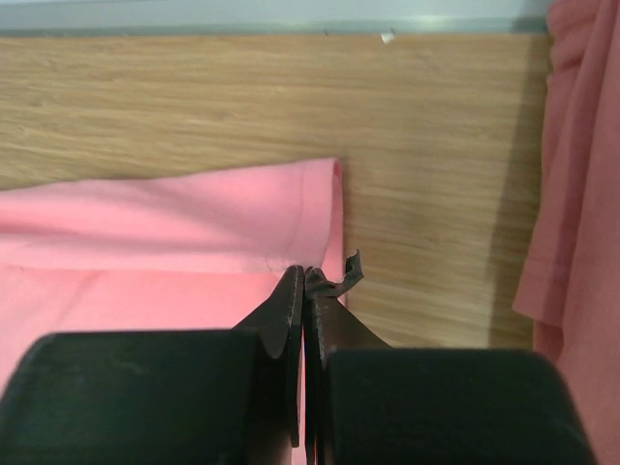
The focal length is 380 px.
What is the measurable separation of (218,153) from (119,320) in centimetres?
12.6

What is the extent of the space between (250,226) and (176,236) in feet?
0.155

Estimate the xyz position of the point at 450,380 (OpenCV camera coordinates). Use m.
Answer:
(0.012, 0.013, 0.032)

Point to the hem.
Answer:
(316, 205)

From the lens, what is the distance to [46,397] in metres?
0.031

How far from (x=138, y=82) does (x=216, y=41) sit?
65 millimetres

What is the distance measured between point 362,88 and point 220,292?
0.143 meters

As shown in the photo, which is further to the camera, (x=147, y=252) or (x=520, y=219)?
(x=147, y=252)

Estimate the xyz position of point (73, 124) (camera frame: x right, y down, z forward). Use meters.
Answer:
(-0.177, -0.080, 0.279)

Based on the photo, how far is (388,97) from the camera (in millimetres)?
204

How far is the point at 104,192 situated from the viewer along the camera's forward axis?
250mm

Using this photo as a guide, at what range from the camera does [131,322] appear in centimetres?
24.2

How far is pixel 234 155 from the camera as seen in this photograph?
233 mm

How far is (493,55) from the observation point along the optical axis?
0.189 m

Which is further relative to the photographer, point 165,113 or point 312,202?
point 165,113

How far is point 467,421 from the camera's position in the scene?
3.0 cm

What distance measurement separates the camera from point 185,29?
26.1 cm

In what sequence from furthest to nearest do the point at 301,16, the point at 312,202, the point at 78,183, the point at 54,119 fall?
1. the point at 54,119
2. the point at 78,183
3. the point at 301,16
4. the point at 312,202
